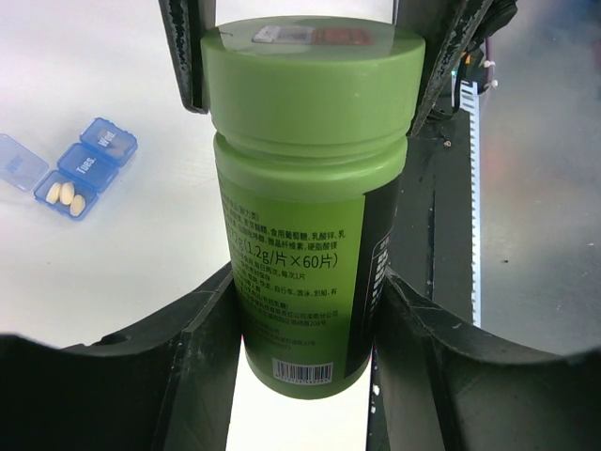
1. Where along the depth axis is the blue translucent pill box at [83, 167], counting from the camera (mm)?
299 millimeters
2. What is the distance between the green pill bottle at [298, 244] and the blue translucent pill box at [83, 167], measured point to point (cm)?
28.5 centimeters
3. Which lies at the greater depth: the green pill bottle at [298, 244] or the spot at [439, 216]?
The spot at [439, 216]
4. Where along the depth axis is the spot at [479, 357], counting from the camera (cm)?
6.0 centimeters
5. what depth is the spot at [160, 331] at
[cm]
8.0 centimeters
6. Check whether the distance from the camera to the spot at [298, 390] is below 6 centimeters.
No
